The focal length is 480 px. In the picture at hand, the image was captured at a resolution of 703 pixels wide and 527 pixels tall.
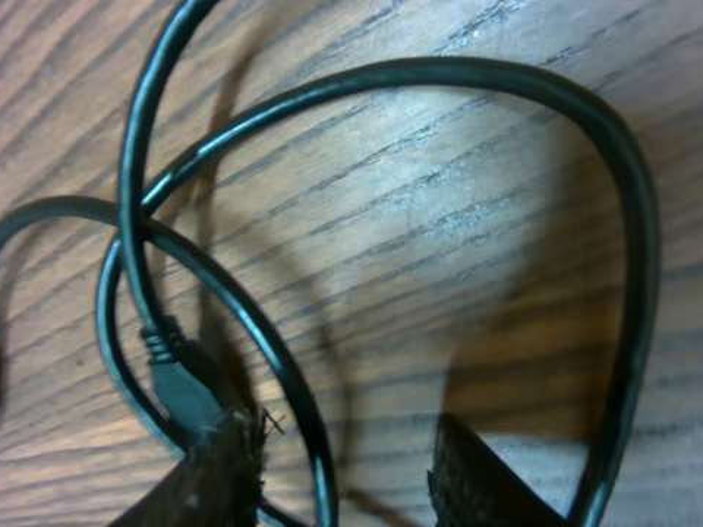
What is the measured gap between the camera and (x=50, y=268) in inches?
5.15

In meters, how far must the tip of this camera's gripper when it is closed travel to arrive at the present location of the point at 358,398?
0.013

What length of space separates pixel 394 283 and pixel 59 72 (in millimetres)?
95

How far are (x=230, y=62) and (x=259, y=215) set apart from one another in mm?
32

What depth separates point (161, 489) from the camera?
63 millimetres

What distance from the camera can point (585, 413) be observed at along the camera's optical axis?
0.300 ft

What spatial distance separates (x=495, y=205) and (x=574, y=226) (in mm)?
14

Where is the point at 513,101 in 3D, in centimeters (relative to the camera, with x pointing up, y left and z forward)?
(2.8, -2.8, 8.2)

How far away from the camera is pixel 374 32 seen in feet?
0.286

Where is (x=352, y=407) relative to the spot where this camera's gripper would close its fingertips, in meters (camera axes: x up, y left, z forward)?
(0.001, 0.000, 0.014)

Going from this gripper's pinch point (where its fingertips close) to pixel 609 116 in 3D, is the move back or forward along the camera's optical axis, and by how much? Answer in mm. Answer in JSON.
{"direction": "back", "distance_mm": 19}

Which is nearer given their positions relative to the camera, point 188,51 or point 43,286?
point 188,51

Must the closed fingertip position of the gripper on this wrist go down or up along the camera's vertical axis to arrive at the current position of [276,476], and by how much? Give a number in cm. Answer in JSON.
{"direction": "down", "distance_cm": 2.0}

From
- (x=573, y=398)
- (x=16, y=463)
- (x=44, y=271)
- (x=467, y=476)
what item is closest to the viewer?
(x=467, y=476)

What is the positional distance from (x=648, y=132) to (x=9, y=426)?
0.639ft

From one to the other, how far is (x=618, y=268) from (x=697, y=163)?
0.81 inches

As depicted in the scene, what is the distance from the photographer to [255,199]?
10.4 cm

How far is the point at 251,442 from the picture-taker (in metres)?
0.080

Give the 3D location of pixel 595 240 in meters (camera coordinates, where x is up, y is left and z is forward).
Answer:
(0.004, -0.043, 0.083)

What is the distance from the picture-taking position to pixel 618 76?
3.00 inches

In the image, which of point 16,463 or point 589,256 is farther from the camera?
point 16,463

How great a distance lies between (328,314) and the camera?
0.105 meters

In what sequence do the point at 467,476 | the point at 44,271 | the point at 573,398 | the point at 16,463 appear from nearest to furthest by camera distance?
the point at 467,476
the point at 573,398
the point at 44,271
the point at 16,463

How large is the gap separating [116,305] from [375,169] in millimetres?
80

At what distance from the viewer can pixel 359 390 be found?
0.351 ft

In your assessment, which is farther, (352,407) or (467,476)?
(352,407)

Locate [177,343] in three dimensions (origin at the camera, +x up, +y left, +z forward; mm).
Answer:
(-17, 37, 103)
